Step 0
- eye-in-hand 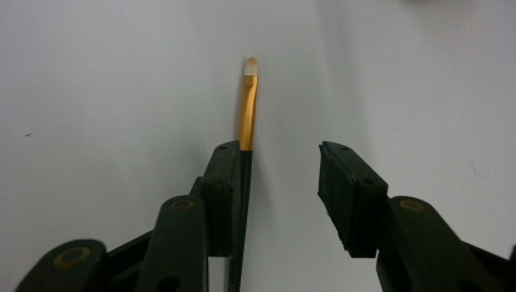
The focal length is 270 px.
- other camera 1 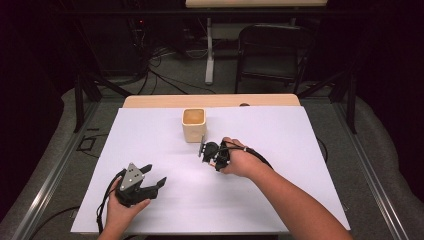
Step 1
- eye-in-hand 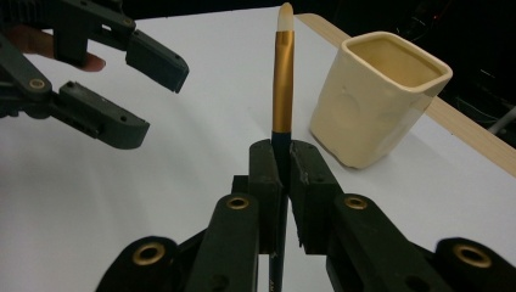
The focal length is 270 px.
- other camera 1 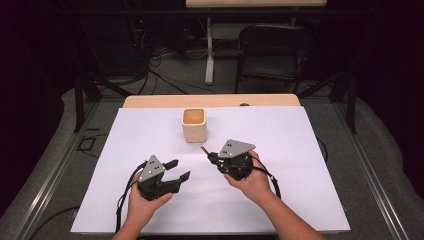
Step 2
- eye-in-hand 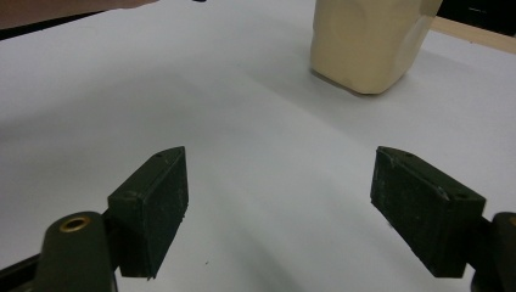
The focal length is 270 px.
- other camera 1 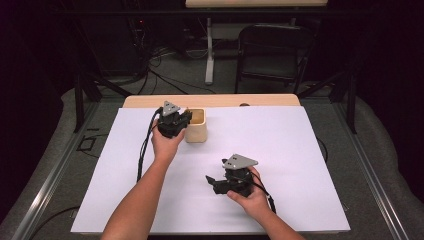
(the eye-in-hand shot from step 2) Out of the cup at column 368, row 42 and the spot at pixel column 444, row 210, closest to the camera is the spot at pixel column 444, row 210.
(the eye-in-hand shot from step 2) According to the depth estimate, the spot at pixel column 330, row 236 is 16cm from the camera.
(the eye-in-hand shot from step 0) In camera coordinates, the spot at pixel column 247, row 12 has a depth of 12cm.
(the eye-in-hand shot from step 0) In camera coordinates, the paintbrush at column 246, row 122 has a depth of 12cm.
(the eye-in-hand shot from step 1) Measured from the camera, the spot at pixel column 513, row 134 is 144cm away.
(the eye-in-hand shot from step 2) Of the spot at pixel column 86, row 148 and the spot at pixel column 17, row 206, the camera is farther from the spot at pixel column 86, row 148.
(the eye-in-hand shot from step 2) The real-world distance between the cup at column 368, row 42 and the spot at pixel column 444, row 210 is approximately 17cm.
